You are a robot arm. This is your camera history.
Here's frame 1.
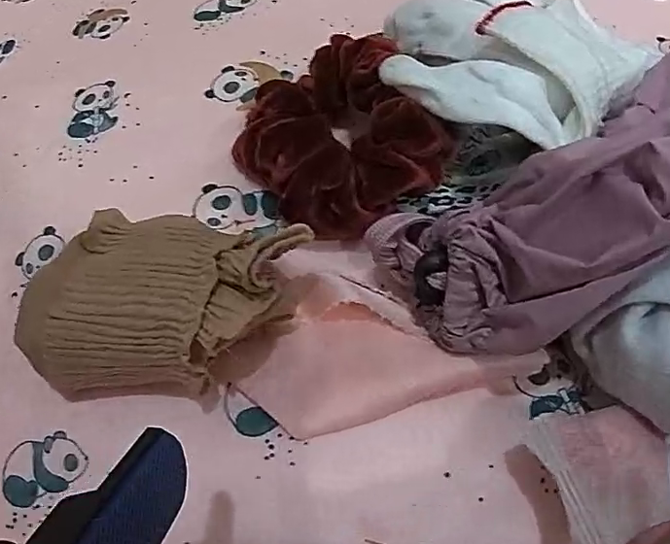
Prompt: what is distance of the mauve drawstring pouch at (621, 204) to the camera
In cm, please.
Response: around 12.0 cm

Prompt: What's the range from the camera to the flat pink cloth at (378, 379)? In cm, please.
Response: around 16.5 cm

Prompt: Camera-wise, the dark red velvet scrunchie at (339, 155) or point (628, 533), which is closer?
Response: point (628, 533)

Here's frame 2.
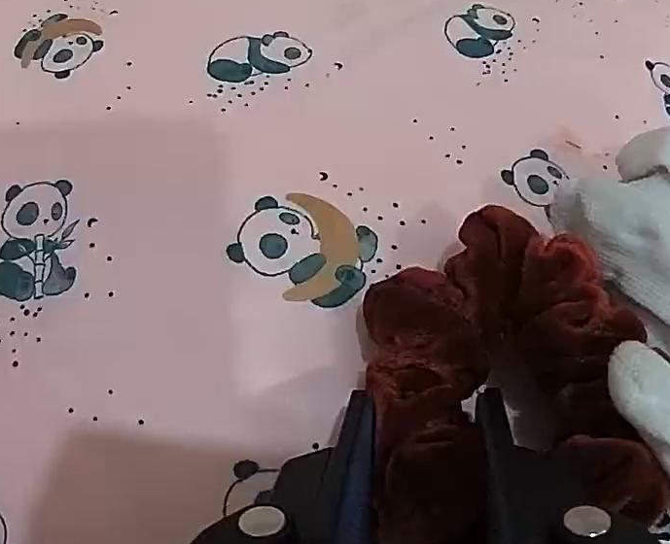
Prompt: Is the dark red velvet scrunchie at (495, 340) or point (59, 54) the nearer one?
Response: the dark red velvet scrunchie at (495, 340)

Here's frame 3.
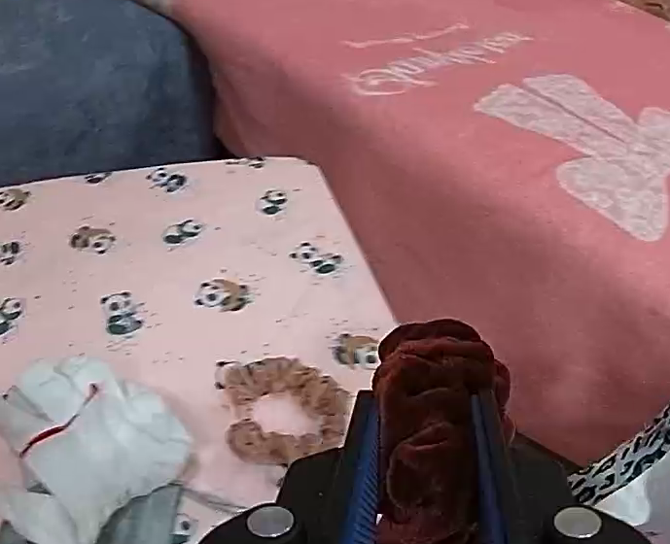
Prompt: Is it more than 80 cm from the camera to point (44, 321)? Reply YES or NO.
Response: NO

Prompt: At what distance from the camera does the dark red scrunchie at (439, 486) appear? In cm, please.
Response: around 11.4 cm

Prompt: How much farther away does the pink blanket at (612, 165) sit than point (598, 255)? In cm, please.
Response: around 7.2 cm

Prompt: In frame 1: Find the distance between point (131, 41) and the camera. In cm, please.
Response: around 27.1 cm

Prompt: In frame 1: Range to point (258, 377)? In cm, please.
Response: around 17.2 cm

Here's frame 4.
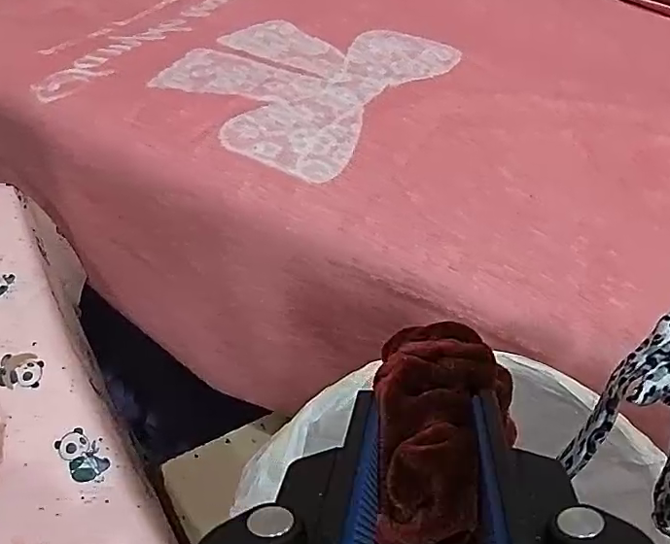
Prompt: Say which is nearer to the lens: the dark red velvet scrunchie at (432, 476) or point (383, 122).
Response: the dark red velvet scrunchie at (432, 476)

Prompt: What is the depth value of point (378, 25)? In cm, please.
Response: around 60.7 cm

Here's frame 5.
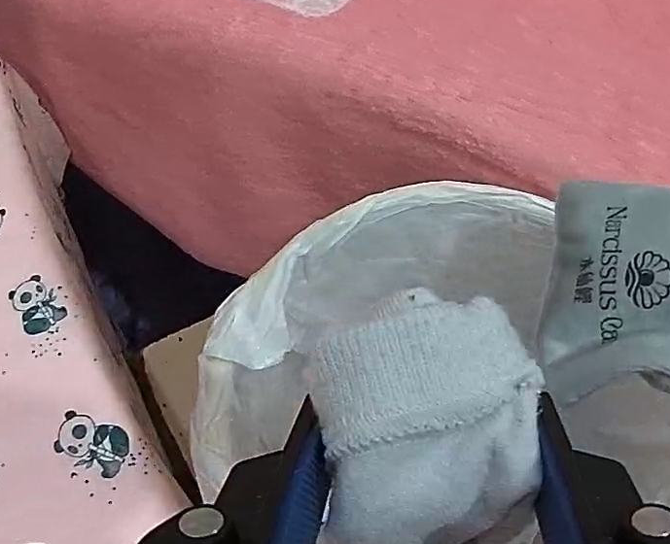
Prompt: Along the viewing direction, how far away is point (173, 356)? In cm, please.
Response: around 52.1 cm

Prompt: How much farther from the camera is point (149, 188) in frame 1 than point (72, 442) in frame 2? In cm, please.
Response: 9.6 cm

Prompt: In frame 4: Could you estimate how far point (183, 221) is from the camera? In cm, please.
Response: around 45.1 cm

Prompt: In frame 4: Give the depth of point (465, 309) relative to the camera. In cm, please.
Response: around 36.7 cm

